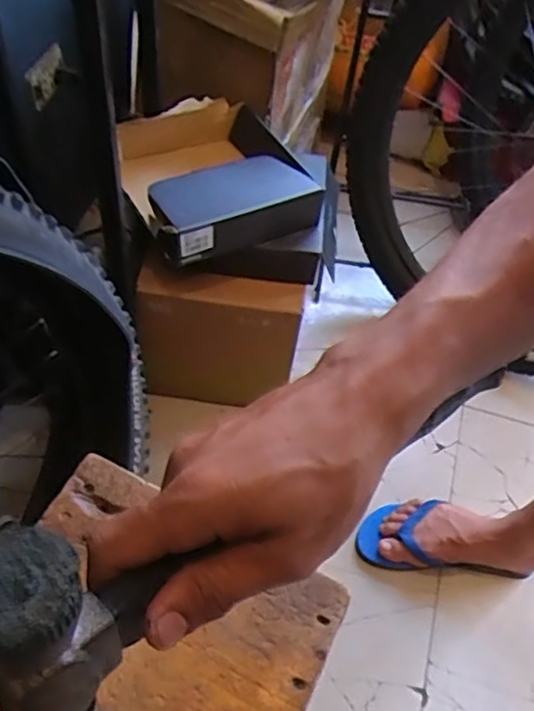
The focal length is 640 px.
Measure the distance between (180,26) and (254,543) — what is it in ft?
2.997

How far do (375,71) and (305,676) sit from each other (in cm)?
96.3

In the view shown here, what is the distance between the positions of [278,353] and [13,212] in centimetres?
48.1

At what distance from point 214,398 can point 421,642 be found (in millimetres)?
490

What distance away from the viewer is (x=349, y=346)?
295mm

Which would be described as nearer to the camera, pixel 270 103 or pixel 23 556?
pixel 23 556

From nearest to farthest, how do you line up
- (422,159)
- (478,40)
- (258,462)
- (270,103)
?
(258,462), (270,103), (478,40), (422,159)

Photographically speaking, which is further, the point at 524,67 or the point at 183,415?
the point at 524,67

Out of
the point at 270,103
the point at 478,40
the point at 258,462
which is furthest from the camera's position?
the point at 478,40

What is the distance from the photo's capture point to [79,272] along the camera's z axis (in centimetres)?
63.9

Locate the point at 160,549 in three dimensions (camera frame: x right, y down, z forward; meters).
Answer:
(-0.042, 0.077, 0.247)

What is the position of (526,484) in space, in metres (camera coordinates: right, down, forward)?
(0.437, 0.218, 1.074)

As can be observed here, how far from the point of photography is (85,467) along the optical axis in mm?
543

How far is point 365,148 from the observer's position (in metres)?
1.177

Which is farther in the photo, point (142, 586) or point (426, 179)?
point (426, 179)

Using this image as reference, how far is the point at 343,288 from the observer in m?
1.320

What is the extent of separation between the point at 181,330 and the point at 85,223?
0.572 m

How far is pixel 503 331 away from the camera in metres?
0.308

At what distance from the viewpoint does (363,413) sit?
0.872ft

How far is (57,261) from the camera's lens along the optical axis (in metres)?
0.607

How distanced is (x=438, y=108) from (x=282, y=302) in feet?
2.685

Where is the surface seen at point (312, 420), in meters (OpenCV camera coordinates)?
(0.019, 0.027, 0.264)

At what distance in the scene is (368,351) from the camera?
289 mm
